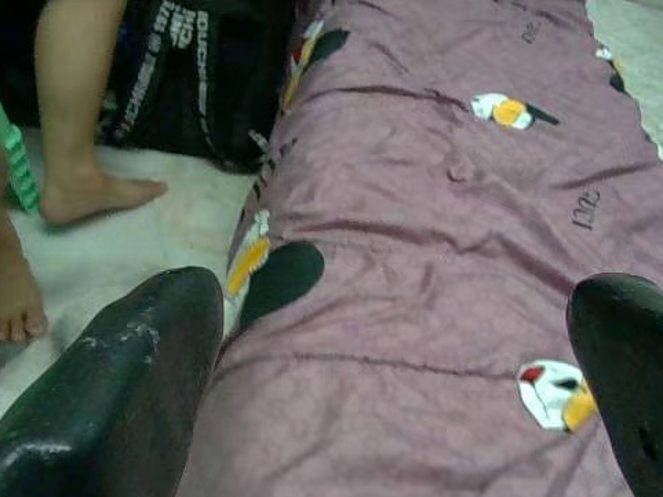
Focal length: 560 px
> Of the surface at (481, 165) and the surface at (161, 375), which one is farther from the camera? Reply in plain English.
It would be the surface at (481, 165).
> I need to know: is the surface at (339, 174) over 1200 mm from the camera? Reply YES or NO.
NO
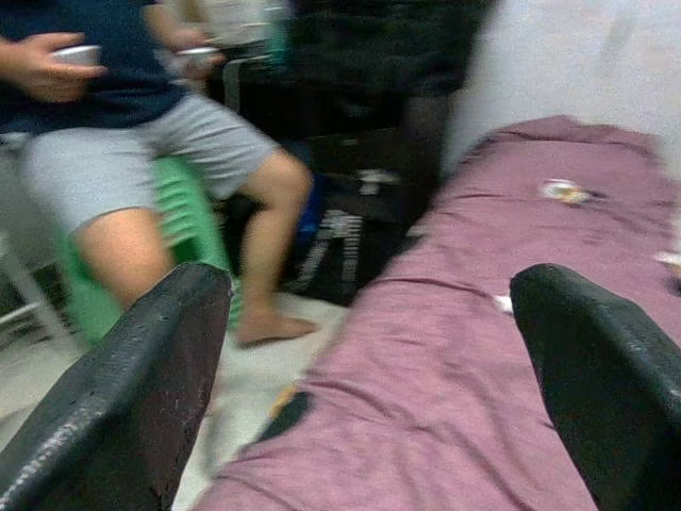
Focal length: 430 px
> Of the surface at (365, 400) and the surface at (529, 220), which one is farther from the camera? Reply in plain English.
It would be the surface at (529, 220).
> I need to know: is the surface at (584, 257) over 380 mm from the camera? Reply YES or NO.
YES
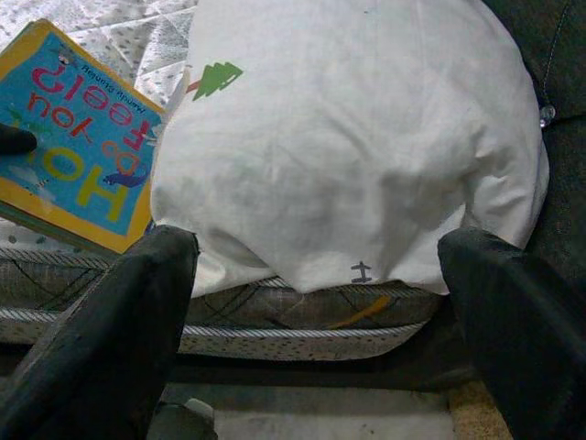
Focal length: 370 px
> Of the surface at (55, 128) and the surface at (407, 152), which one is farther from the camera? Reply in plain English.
It would be the surface at (55, 128).
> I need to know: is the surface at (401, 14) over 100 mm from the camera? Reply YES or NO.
YES
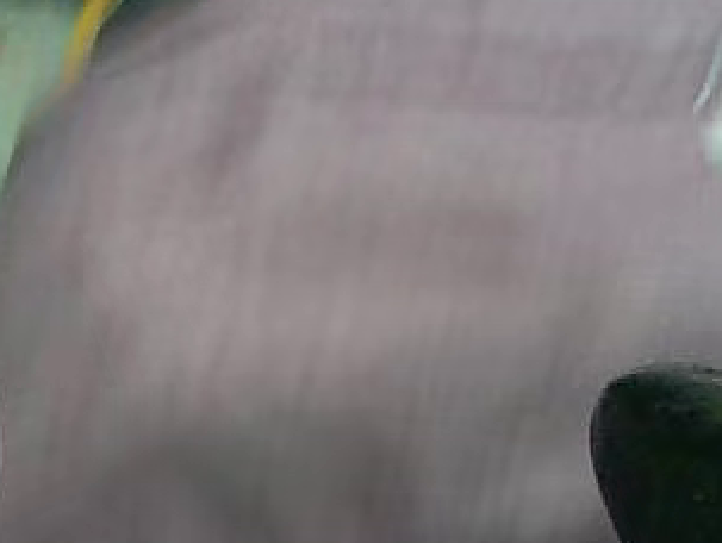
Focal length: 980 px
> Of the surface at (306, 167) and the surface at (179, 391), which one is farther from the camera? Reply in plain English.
It would be the surface at (306, 167).
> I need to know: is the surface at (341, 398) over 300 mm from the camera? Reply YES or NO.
NO
